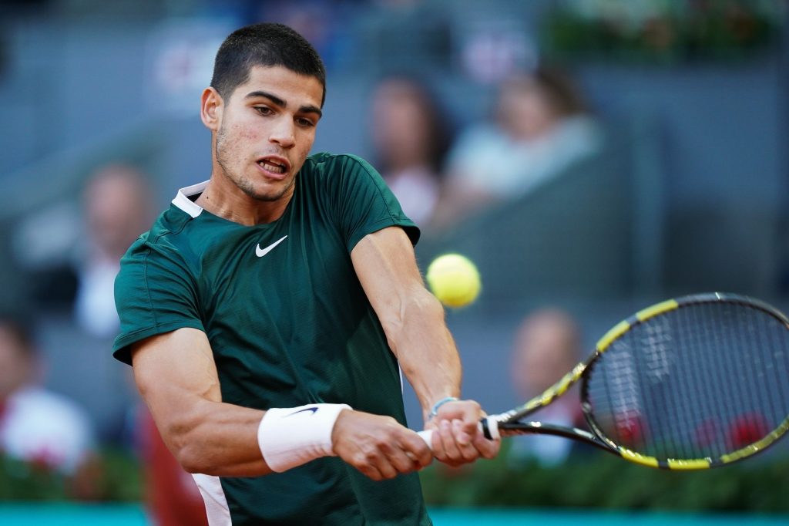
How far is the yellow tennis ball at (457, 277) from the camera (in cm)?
825.0
